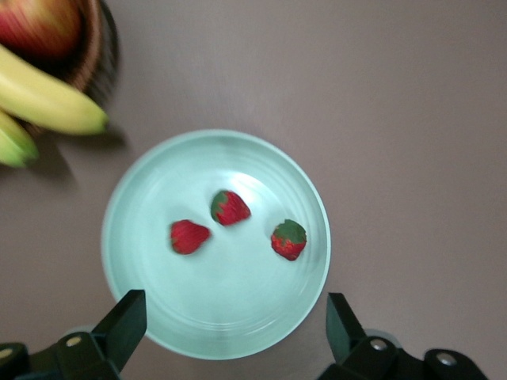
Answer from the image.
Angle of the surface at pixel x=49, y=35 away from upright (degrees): 15
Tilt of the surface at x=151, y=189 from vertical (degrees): 63
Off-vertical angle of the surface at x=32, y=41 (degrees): 21
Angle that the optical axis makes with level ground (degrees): 87
